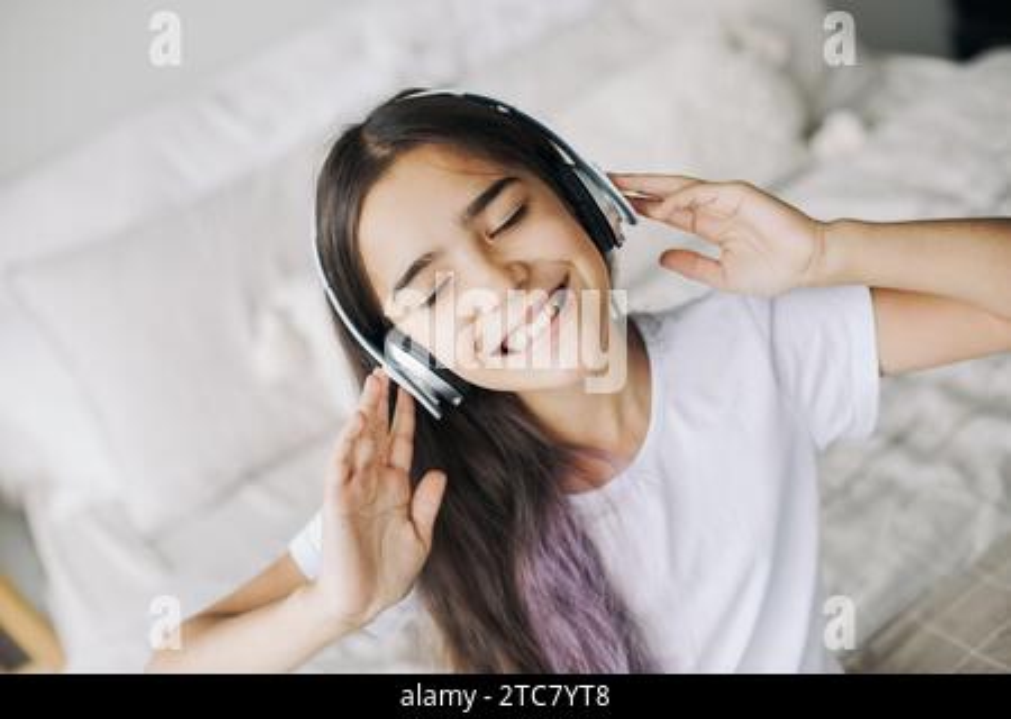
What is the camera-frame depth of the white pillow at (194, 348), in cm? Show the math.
Opposite edges: (176, 211), (176, 520)
Actual size across the view ≈ 21.4 cm
Size in the image = 520 − 211 = 309 px
Focal length ≈ 1100 px
Distance = focal length × actual size / size in the image = 1100 × 21.4 / 309 = 76.2 cm
